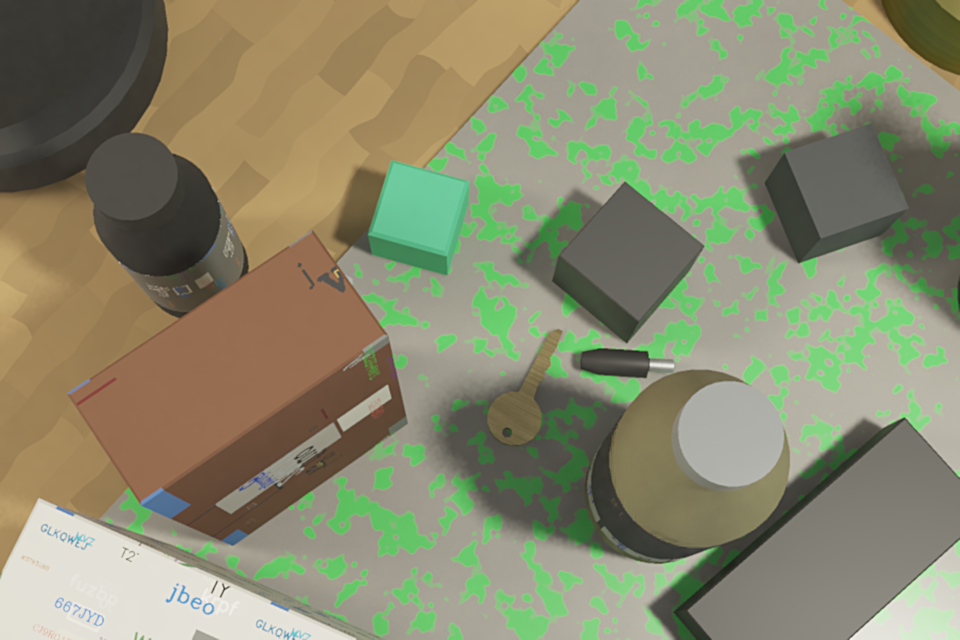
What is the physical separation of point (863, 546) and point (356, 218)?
23.6 cm

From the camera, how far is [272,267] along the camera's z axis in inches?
15.70

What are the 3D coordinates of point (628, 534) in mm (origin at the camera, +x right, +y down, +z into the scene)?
(51, 74, 486)

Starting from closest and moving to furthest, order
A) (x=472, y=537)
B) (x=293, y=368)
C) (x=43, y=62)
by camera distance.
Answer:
1. (x=293, y=368)
2. (x=43, y=62)
3. (x=472, y=537)

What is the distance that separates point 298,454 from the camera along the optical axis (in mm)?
464

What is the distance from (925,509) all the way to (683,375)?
0.137 m

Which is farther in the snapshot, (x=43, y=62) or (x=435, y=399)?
(x=435, y=399)

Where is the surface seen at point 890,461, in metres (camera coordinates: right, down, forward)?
(0.153, 0.053, 0.525)

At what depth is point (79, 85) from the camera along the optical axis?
54.9 centimetres

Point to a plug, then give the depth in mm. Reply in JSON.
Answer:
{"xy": [623, 363], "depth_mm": 550}

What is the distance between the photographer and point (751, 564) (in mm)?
515

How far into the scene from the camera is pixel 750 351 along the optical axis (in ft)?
1.846

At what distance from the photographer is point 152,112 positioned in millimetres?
584

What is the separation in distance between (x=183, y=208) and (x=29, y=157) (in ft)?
0.353

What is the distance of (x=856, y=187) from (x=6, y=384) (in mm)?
342

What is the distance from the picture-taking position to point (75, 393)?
15.34 inches

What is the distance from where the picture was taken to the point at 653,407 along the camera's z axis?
1.421 feet

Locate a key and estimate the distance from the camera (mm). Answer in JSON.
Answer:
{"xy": [522, 402], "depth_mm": 553}

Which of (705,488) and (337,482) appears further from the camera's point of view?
(337,482)
